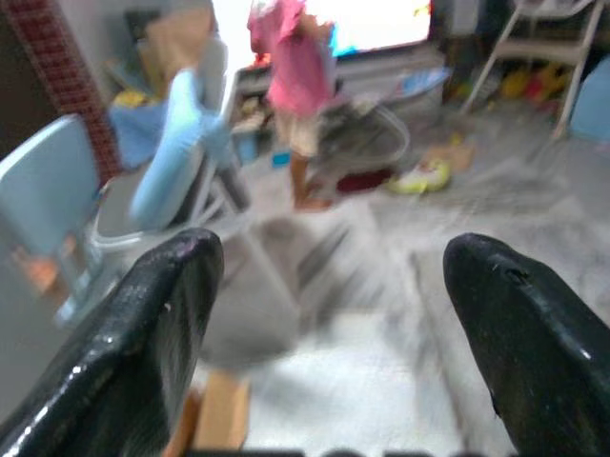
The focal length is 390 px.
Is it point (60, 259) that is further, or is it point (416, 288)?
point (416, 288)

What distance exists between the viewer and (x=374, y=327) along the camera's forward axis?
1.063 meters

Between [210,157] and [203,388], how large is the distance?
587mm

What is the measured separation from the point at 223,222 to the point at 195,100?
0.271 meters

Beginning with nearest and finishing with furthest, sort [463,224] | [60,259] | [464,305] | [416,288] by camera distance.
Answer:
[464,305] → [60,259] → [416,288] → [463,224]

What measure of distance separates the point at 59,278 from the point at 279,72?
0.820 meters

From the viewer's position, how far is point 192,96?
840mm

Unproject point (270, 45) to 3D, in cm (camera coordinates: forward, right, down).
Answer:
(116.3, -11.7, -54.9)

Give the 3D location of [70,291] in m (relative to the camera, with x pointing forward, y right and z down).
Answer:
(0.838, -0.520, 0.140)

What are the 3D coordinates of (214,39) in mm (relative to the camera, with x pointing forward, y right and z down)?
(887, -217, -432)

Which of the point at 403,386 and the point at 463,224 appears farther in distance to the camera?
the point at 463,224

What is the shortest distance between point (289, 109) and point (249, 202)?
45.5cm

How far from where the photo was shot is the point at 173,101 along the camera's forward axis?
0.861 m

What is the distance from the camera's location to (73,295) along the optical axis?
85.1 cm

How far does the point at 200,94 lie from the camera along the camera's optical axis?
886 millimetres

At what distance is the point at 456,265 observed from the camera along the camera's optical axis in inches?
3.96

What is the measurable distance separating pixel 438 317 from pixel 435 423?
29.5cm

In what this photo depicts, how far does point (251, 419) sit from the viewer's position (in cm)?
89.9

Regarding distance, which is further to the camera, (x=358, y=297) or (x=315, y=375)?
(x=358, y=297)

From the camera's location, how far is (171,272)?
70mm

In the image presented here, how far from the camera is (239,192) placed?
959mm

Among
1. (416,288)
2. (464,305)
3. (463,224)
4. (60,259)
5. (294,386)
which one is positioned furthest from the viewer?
(463,224)

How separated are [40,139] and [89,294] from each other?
14.12 inches
